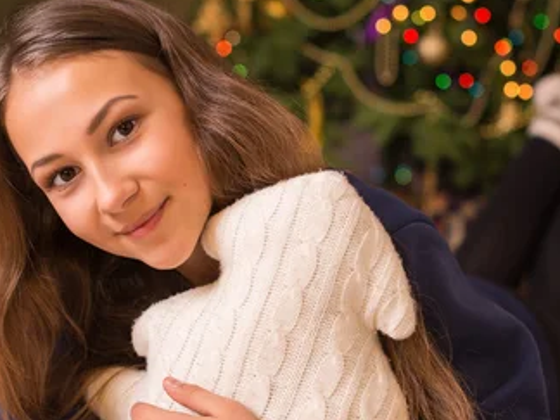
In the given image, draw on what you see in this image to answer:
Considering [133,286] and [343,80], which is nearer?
[133,286]

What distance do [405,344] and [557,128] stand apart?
0.93 meters

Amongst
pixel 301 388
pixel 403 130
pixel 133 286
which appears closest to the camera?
pixel 301 388

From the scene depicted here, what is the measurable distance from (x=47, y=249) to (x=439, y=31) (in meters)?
1.66

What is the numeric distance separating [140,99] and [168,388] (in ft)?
0.75

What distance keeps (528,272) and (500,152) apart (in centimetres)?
82

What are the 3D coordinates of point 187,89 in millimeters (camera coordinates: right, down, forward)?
(-76, -100, 874)

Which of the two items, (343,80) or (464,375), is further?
(343,80)

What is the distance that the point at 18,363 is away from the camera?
913 millimetres

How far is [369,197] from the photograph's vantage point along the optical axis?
967 mm

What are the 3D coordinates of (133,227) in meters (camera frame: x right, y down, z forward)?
(-0.12, 0.01, 0.83)

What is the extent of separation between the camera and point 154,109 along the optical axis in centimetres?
84

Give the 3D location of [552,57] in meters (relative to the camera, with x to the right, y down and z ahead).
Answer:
(0.66, -0.37, 2.58)

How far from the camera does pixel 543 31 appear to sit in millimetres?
2519

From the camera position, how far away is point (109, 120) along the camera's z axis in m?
0.82

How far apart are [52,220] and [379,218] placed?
300 mm

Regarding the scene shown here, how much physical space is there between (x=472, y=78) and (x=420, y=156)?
24 cm

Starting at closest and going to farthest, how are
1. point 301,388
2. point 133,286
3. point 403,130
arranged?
1. point 301,388
2. point 133,286
3. point 403,130

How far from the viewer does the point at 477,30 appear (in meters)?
2.51

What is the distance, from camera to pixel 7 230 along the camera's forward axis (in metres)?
0.92

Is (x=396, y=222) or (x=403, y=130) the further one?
(x=403, y=130)

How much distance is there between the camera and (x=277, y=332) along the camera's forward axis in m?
0.79

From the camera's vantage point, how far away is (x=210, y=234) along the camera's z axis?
0.86 metres
